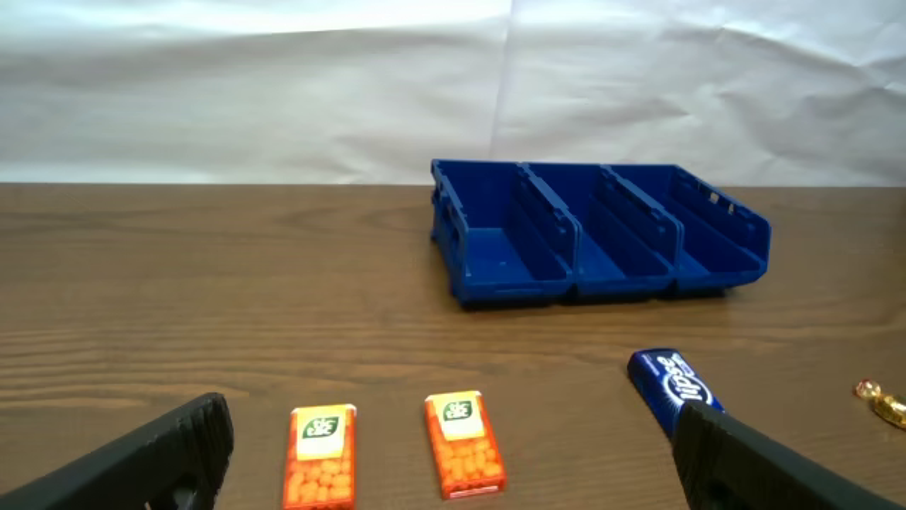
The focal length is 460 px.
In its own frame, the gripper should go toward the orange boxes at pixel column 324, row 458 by 7 centimeters to the left and 14 centimeters down.
